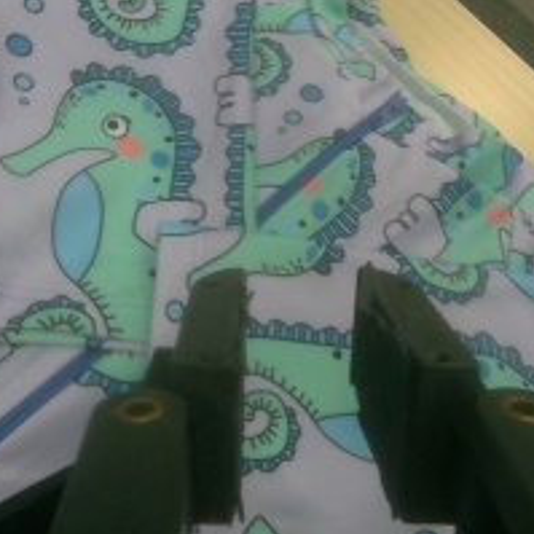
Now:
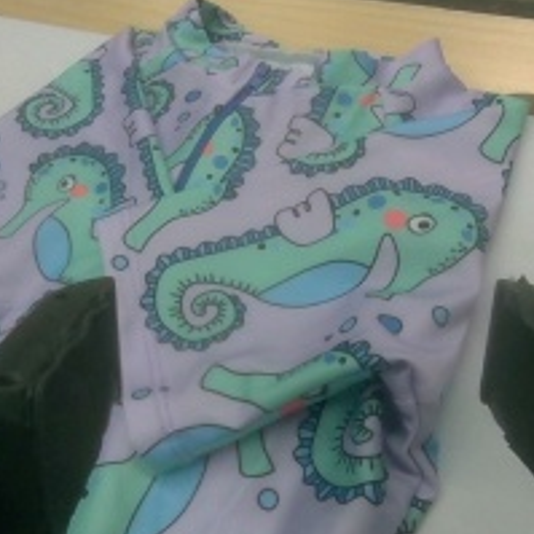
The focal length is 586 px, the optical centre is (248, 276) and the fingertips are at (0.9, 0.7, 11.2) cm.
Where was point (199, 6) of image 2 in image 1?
out of view
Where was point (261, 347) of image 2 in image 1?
[311, 508]
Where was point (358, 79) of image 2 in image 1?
[494, 180]
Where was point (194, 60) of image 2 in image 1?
[324, 39]
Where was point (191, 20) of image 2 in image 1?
out of view
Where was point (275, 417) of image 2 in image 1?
out of view
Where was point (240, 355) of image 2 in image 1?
[287, 511]
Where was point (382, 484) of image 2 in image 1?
out of view
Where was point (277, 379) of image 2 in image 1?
out of view
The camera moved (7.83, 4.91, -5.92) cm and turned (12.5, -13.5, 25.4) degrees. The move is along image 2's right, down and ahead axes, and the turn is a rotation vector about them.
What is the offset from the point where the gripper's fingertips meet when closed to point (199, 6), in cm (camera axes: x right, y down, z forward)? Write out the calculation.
Same point in image 1: out of view, so can't triangulate
Estimated depth ~ 31.2 cm
Right of the camera = (x - centre x) * depth / focal length = (199 - 248) * 31.2 / 586 = -2.6 cm
Down from the camera = (y - centre y) * depth / focal length = (6 - 276) * 31.2 / 586 = -14.4 cm
From the fingertips = (right, down, depth) - fingertips = (-2.6, -14.4, 31.2) - (0.9, 0.7, 11.2) = (-3.5, -15.1, 20.0) cm
If I closed now, would that point be between the fingertips? no
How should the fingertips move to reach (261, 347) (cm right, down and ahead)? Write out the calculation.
Same point in image 1: (311, 508)
Lens distortion: small
With the camera's turn undone = (311, 508) rotated by (-12.5, 13.5, -25.4) degrees = (618, 599)
Parallax in x = 618 - 261 = 357 px
Pixels from centre = 618 - 248 = 370 px
Depth = (focal length * move right - pixels from centre * move ahead) / parallax = (586 * 7.83 - 370 * (-5.92)) / 357 = (4588.38 - (-2190.4)) / 357 = 6778.78 / 357 = 19.0 cm
Right of the camera = (x - centre x) * depth / focal length = (261 - 248) * 19.0 / 586 = 0.4 cm
Down from the camera = (y - centre y) * depth / focal length = (347 - 276) * 19.0 / 586 = 2.3 cm
From the fingertips = (right, down, depth) - fingertips = (0.4, 2.3, 19.0) - (0.9, 0.7, 11.2) = (-0.5, 1.6, 7.8) cm
If I closed now, would that point be between the fingertips? no
